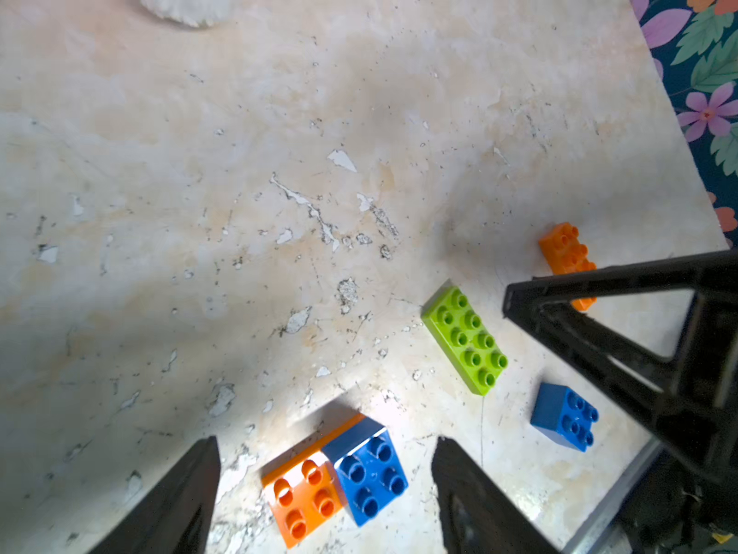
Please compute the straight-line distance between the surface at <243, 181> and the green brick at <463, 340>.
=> 167 millimeters.
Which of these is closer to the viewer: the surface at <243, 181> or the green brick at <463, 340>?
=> The surface at <243, 181>.
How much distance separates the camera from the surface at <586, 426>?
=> 244 millimeters.
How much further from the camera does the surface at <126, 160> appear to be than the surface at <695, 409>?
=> 43 millimeters.
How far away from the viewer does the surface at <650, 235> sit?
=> 367 millimeters.
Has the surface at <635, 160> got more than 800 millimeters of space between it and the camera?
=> No.
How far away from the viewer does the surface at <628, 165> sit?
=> 369 millimeters.
